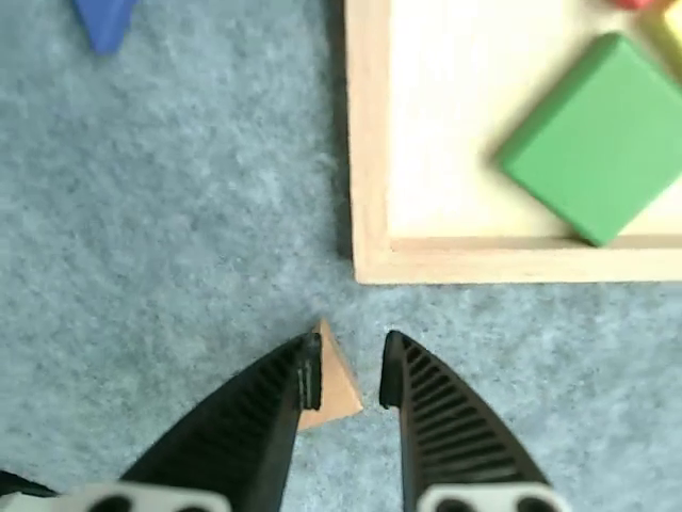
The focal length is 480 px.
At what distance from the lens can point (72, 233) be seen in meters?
0.140

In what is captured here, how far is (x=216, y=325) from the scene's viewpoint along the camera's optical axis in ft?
0.499

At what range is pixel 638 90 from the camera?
10.2 cm

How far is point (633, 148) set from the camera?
0.108m

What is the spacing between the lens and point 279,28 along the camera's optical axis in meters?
0.111

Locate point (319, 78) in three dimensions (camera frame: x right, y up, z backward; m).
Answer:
(-0.008, 0.043, -0.115)

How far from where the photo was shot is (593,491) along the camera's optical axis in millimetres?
176

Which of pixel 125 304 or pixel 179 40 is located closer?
pixel 179 40

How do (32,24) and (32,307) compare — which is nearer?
(32,24)

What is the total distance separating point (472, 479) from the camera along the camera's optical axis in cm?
7.9

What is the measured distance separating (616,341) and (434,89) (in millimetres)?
94

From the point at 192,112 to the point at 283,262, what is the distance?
0.047 metres

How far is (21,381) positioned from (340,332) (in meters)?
0.115

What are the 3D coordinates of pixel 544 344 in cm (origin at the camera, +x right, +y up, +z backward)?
(5.8, -2.7, -14.7)

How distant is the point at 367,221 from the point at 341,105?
0.029 m

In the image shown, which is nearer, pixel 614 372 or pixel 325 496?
pixel 614 372

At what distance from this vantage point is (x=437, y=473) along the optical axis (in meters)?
0.081

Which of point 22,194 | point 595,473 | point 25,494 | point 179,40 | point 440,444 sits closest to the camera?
point 440,444

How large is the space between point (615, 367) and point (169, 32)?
0.155m

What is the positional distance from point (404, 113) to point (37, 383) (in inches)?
6.10

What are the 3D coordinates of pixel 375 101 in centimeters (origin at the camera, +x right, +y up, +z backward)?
(0.5, 3.5, -10.8)

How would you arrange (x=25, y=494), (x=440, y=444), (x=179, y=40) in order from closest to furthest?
(x=440, y=444) < (x=179, y=40) < (x=25, y=494)

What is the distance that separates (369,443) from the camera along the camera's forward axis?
172 mm
